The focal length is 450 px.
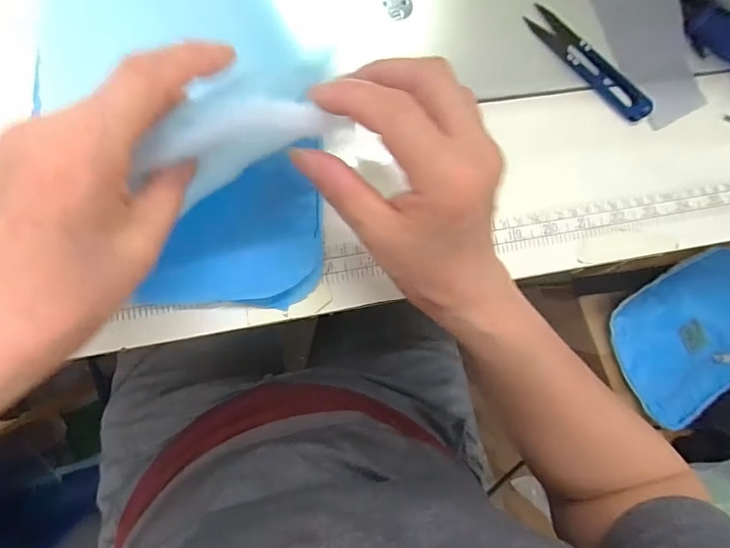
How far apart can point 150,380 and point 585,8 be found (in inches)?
17.87

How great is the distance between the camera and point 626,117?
32.9 cm

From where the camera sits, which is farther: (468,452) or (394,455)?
(468,452)

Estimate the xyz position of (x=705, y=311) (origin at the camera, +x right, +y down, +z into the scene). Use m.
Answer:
(0.433, 0.048, 0.633)

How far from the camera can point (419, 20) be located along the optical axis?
0.30m

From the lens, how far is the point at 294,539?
212mm

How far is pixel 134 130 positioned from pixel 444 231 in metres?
0.12

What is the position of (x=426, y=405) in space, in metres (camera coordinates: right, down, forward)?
(0.056, 0.127, 0.442)

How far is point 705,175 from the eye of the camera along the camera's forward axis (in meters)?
0.35

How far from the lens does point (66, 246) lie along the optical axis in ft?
0.44

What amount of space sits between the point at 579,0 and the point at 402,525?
35.4 cm

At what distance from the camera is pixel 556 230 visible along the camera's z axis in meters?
0.32

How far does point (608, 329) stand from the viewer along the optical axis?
59.1cm

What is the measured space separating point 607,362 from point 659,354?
6.8 cm

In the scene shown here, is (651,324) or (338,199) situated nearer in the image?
(338,199)

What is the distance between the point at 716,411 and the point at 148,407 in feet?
2.21

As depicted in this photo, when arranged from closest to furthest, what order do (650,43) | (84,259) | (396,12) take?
(84,259) < (396,12) < (650,43)

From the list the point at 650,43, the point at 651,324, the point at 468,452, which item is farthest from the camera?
the point at 651,324

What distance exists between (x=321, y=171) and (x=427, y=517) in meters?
0.17

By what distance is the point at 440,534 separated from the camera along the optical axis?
213 mm

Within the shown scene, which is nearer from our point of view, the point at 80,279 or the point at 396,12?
the point at 80,279

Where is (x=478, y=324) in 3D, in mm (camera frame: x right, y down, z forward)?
(55, 25, 233)

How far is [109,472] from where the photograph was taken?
389mm
